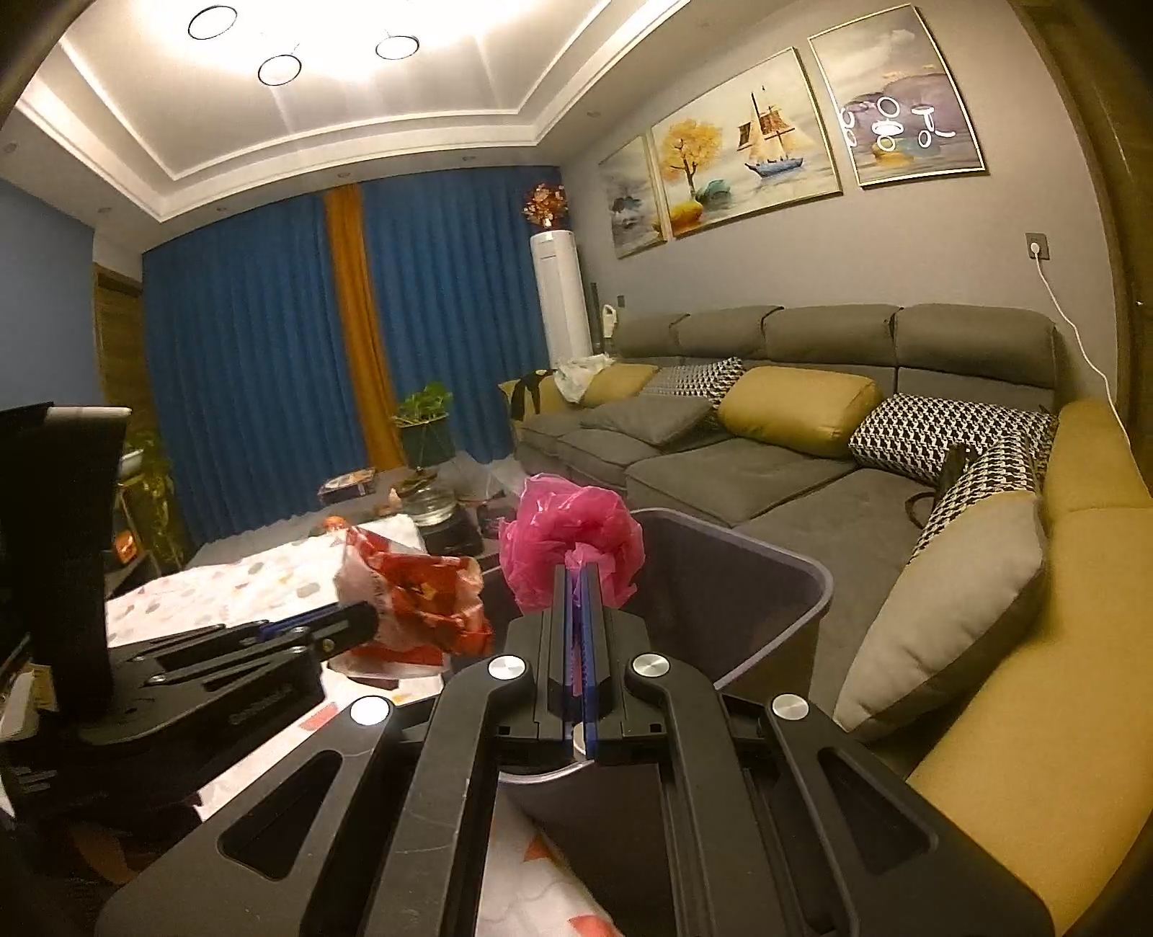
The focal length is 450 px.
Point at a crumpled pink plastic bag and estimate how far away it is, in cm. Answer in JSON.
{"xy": [570, 538], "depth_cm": 16.3}
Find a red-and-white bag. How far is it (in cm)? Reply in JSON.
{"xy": [419, 599], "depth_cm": 19.4}
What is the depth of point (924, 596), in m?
0.349
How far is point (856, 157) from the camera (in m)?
1.173
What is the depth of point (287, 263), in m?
2.484
